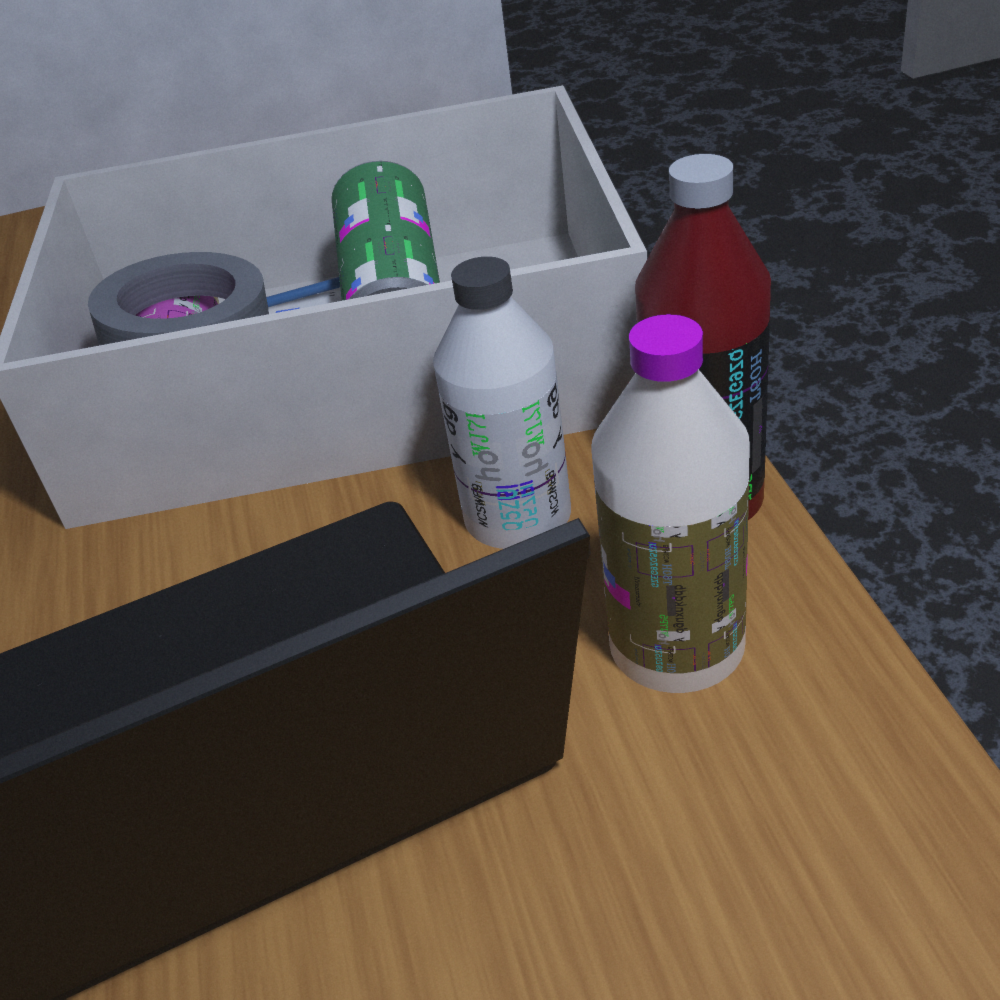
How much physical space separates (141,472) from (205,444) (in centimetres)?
4.5

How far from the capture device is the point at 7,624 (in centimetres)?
67.4

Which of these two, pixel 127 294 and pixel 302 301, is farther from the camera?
pixel 302 301

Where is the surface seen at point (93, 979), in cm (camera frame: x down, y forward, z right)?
(20.3, 49.3, -17.2)

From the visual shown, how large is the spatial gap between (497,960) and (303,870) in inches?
3.63

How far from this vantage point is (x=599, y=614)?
0.622 m

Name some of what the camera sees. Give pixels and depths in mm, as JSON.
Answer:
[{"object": "bottle", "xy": [673, 515], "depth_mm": 499}]

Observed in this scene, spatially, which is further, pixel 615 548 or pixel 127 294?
pixel 127 294

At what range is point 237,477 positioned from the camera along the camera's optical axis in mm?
727

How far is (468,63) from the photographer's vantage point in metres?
1.130

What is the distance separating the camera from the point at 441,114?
2.811 feet

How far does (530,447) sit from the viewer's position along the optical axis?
2.048 feet

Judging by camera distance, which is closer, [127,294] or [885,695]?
[885,695]

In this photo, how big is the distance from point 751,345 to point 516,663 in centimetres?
23.6

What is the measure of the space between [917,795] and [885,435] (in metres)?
1.302

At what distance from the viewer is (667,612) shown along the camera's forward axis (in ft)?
1.767

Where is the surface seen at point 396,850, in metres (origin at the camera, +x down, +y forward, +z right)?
(0.159, 0.529, -0.047)

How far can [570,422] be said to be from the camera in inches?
29.03
